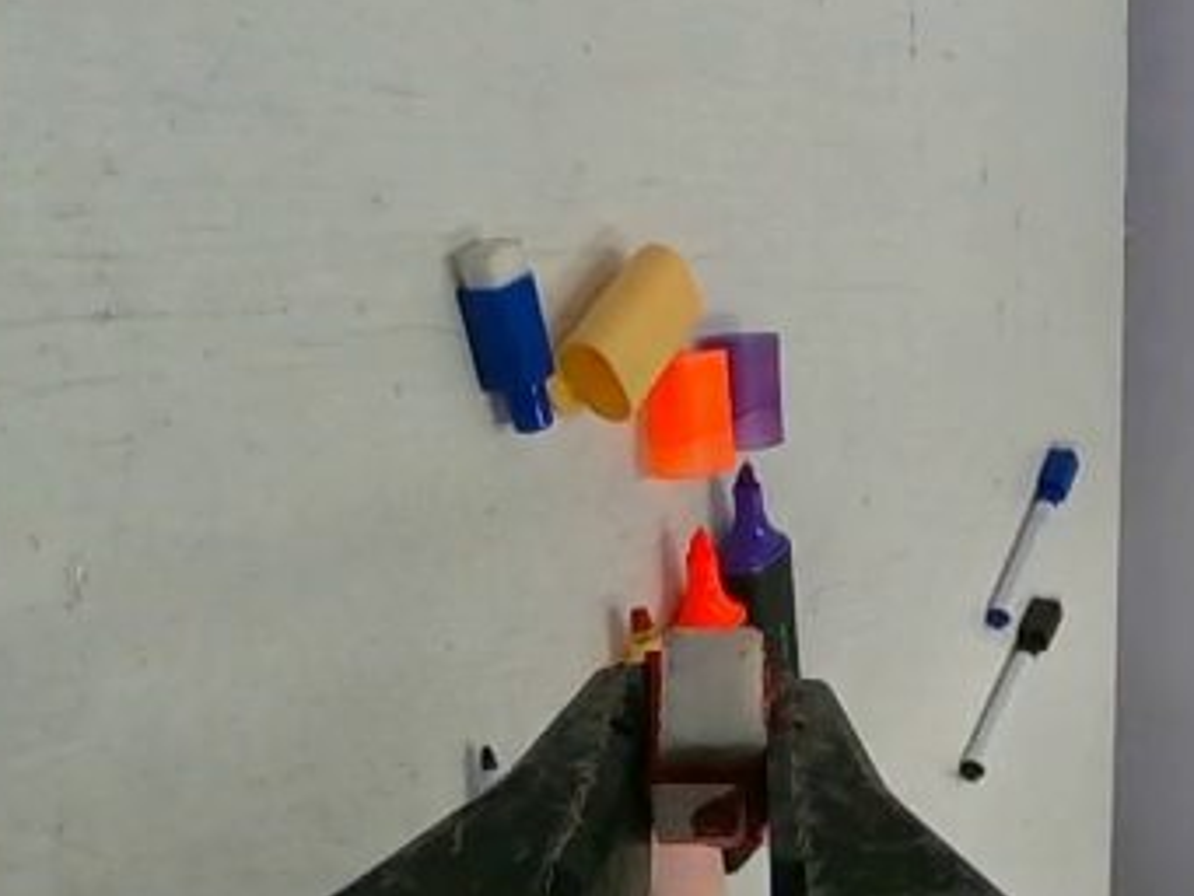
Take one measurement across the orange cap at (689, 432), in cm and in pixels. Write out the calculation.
True span ≈ 3.1 cm
Edge pixels: (689, 351), (689, 477)
Apparent span = 477 - 351 = 126 px
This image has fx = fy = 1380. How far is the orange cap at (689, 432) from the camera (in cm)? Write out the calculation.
Depth = focal length · true span / apparent span = 1380 · 3.1 / 126 = 34.0 cm
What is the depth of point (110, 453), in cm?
21.7
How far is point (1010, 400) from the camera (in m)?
0.585
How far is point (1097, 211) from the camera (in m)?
0.674
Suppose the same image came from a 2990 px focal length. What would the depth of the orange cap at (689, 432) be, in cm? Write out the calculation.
Depth = focal length · true span / apparent span = 2990 · 3.1 / 126 = 73.6 cm
